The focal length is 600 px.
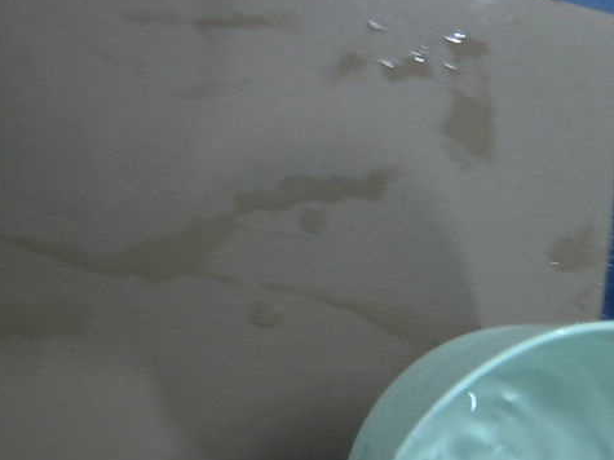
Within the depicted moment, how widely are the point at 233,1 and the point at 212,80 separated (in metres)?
0.028

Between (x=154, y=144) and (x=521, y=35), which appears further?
(x=521, y=35)

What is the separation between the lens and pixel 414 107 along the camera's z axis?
224 mm

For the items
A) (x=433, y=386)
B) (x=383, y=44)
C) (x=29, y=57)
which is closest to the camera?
(x=433, y=386)

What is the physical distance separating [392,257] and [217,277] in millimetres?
65

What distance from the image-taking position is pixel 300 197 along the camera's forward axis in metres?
0.214

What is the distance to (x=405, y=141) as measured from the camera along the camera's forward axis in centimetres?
22.4

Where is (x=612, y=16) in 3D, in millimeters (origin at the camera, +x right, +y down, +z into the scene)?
(125, -88, 246)

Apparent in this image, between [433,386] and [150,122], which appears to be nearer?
[433,386]

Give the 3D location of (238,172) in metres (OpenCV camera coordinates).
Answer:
(-0.024, -0.020, 0.208)

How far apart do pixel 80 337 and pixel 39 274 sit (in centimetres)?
2.4

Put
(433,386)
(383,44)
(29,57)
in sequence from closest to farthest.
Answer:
(433,386)
(29,57)
(383,44)

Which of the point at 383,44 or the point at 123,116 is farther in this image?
the point at 383,44

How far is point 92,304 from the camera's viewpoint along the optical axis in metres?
0.197

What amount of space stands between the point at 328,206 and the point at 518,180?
7.9cm

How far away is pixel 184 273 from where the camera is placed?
0.670 feet

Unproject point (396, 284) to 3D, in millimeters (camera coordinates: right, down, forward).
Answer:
(33, 20, 224)

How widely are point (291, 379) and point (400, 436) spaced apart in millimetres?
69

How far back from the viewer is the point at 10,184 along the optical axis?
7.46 inches

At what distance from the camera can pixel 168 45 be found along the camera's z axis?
20.1 cm

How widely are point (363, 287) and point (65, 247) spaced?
0.104m

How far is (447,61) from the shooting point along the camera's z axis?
0.227m

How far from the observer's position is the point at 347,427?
0.221m
